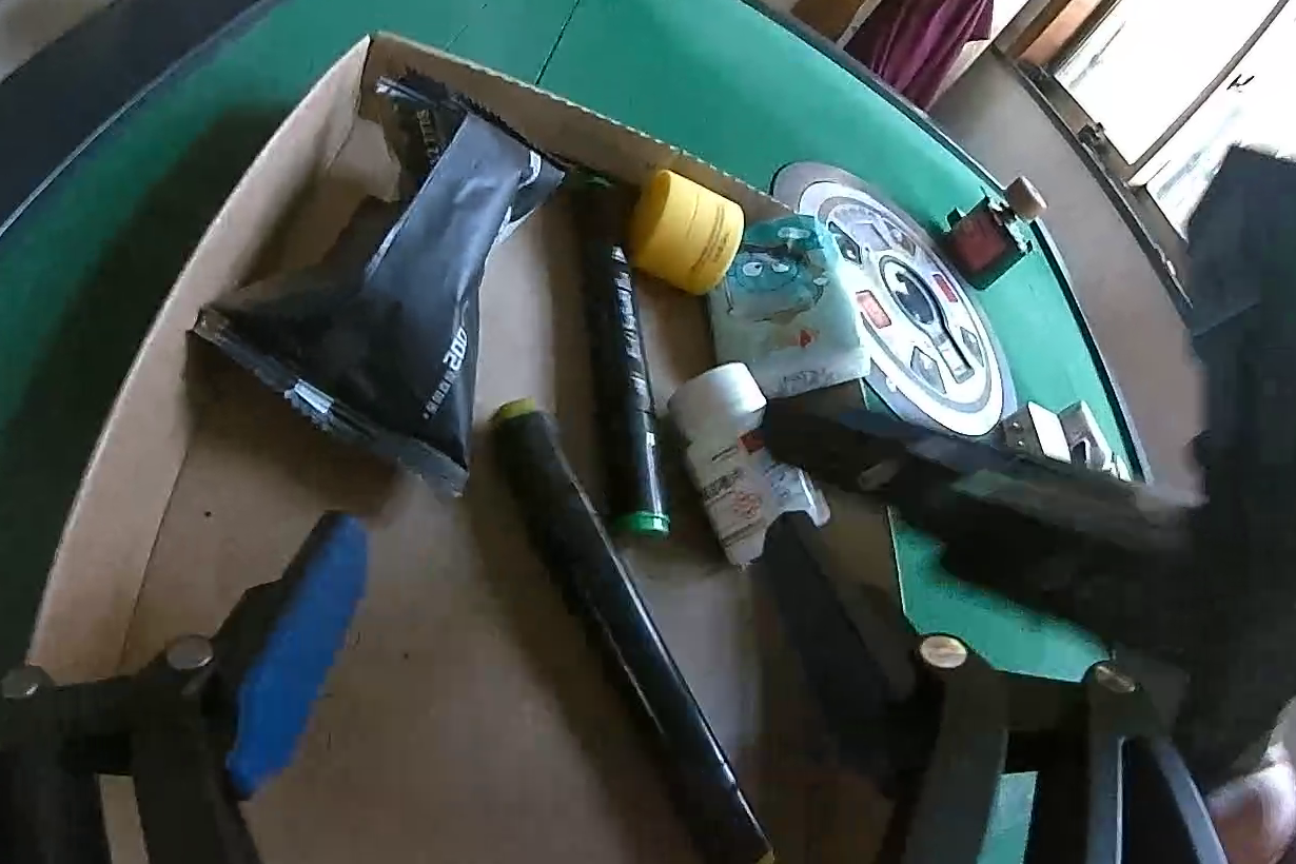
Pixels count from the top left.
Input: To get the cardboard box near [472, 833] over to the small white bottle, would it have to go right or left in the image?
Output: right
Input: From where the camera sits, is the small white bottle closer or farther than the cardboard box near [472, 833]?
Output: farther
Input: The yellow tape roll stays where it is. Does the cardboard box near [472, 833] need to move up or down in the image to get there?
Output: up
Input: If the small white bottle is your reference, is the cardboard box near [472, 833] up or down in this image?
Output: down
Input: Is the yellow tape roll more than 0.05 metres wide?
Output: no
Input: Seen in the photo, is the yellow tape roll positioned left or right of the cardboard box near [472, 833]?
Output: right
Input: With respect to the yellow tape roll, where is the cardboard box near [472, 833] in depth from the camera: closer or farther?
Output: closer
